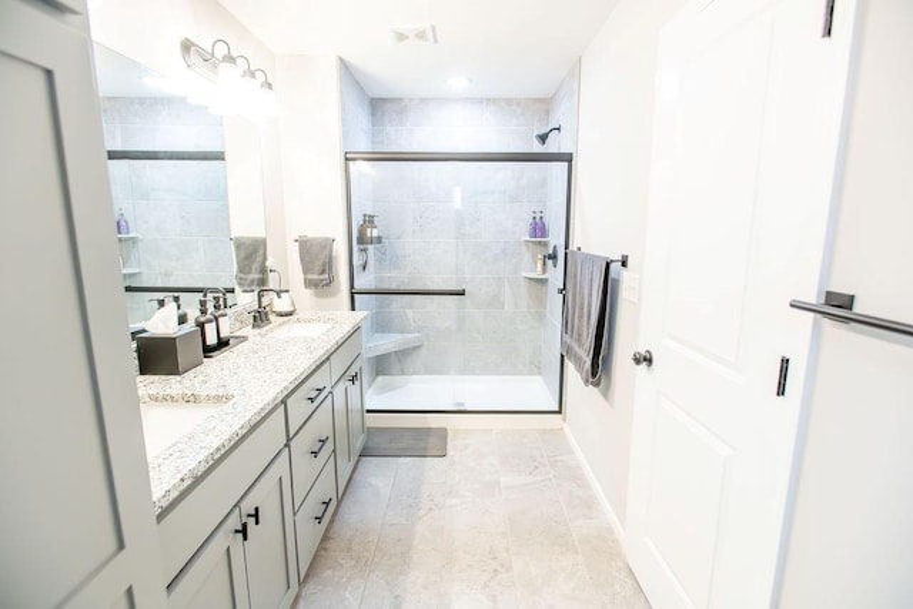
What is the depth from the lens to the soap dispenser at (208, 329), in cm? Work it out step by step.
Edges: (199, 300), (213, 350)
Actual span across the view: about 22.8 cm
Apparent span = sqrt((213 - 199)^2 + (350 - 300)^2) = 52 px
Focal length: about 420 px
Depth = focal length * actual span / apparent span = 420 * 22.8 / 52 = 184.2 cm
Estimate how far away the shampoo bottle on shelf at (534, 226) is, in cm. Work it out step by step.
Edges: (534, 210), (533, 239)
Actual span across the view: about 24.5 cm
Apparent span = sqrt((534 - 533)^2 + (239 - 210)^2) = 29 px
Depth = focal length * actual span / apparent span = 420 * 24.5 / 29 = 354.8 cm
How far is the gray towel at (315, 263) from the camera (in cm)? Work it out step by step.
Edges: (315, 236), (315, 289)
Actual span across the view: about 35.4 cm
Apparent span = 289 - 236 = 53 px
Depth = focal length * actual span / apparent span = 420 * 35.4 / 53 = 280.5 cm
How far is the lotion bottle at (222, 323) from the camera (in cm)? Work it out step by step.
Edges: (217, 294), (226, 346)
Actual span across the view: about 24.7 cm
Apparent span = sqrt((226 - 217)^2 + (346 - 294)^2) = 53 px
Depth = focal length * actual span / apparent span = 420 * 24.7 / 53 = 195.7 cm
